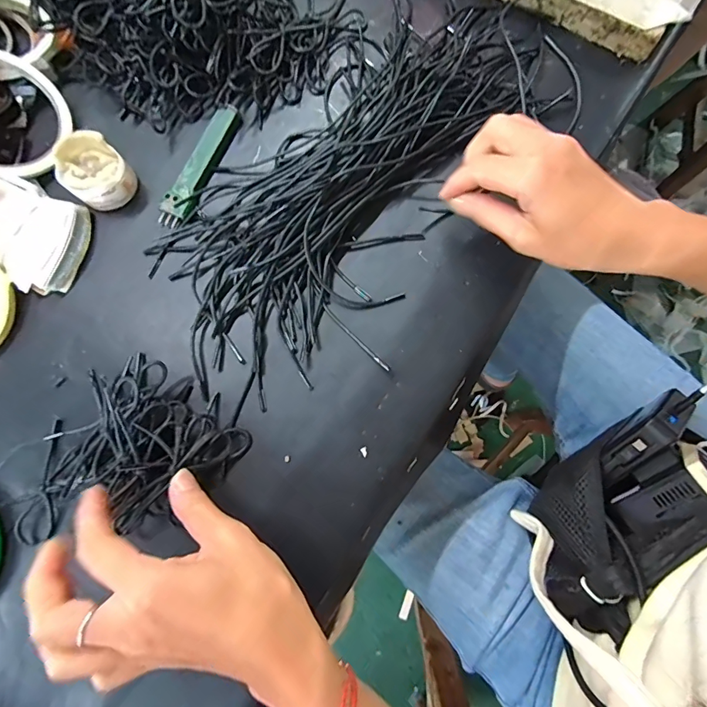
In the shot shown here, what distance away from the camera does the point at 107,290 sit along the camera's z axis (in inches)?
13.07

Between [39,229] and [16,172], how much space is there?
0.166 feet

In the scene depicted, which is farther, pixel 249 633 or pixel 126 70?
pixel 126 70

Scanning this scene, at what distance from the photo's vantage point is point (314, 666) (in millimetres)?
219

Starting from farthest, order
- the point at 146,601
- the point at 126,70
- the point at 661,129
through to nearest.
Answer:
the point at 661,129
the point at 126,70
the point at 146,601

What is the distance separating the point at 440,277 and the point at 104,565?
0.857 feet

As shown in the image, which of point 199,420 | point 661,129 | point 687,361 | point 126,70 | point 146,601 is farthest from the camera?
point 661,129

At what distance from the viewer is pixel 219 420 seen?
300mm

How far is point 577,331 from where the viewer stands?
0.40 m

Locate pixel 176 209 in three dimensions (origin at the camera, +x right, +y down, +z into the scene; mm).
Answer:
(-135, -111, 329)

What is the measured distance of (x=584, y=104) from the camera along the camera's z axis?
32.7cm

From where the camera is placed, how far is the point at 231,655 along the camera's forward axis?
0.696 ft

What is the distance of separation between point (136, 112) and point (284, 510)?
338mm

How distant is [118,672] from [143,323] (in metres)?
0.21

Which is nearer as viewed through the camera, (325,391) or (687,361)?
(325,391)

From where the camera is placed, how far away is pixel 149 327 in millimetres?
323

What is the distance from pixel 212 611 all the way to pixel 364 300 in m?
0.21

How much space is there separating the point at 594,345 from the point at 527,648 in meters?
0.27

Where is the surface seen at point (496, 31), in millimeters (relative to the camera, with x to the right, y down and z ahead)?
(118, -265, 332)

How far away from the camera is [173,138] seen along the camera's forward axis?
14.19 inches

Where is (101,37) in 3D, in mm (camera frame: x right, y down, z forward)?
(-203, -257, 348)

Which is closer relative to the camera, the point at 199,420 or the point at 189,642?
the point at 189,642

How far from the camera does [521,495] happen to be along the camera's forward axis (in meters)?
0.41
